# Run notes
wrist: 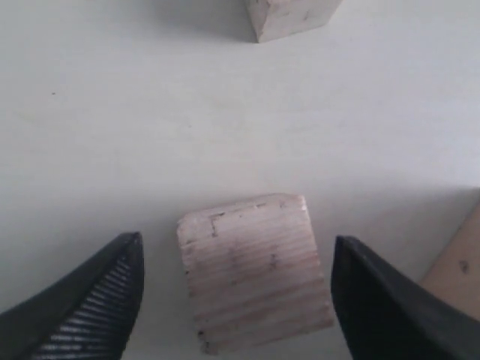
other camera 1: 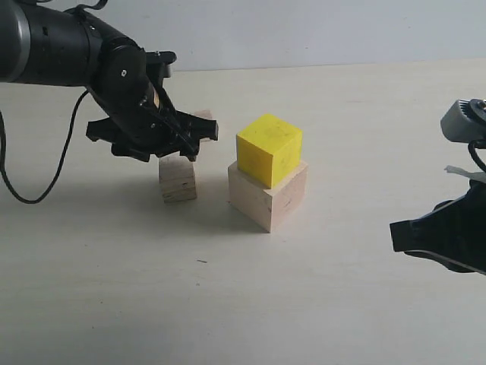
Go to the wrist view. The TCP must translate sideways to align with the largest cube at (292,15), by 0.9 inches right.
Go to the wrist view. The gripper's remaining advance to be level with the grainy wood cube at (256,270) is 0.5 inches.
